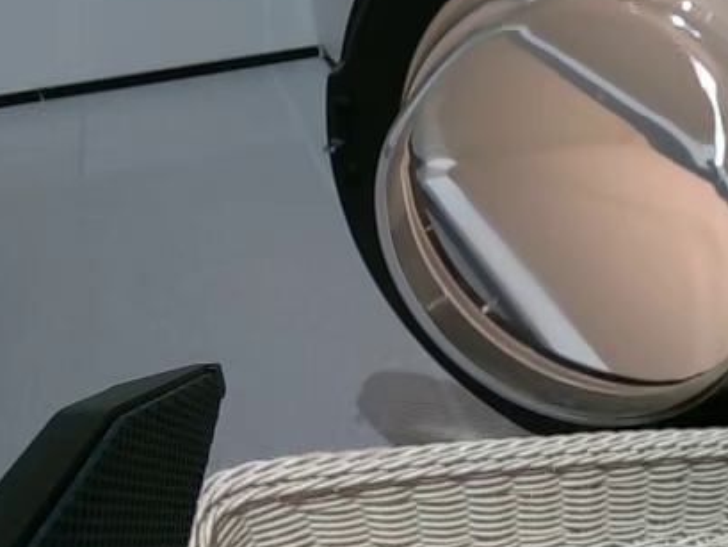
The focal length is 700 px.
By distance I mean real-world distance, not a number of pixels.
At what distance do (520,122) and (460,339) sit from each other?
0.472 ft

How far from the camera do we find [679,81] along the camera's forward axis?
1.072 ft

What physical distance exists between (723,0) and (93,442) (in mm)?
330

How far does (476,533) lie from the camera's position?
0.962 feet

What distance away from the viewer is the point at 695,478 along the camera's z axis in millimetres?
299

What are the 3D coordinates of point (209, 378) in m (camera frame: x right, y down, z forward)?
(-0.023, 0.016, 0.106)

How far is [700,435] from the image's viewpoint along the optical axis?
0.981 ft

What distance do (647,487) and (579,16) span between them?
22.8cm

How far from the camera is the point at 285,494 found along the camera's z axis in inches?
11.10

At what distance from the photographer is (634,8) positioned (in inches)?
12.84

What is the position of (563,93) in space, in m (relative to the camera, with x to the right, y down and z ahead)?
(0.104, -0.094, 0.361)

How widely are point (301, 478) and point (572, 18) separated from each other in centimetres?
25.4

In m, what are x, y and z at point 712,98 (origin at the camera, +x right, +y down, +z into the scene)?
(0.167, -0.084, 0.323)

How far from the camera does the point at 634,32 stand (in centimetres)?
33.0

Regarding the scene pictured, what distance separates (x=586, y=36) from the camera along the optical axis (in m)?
0.344

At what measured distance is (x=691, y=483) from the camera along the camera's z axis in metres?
0.300
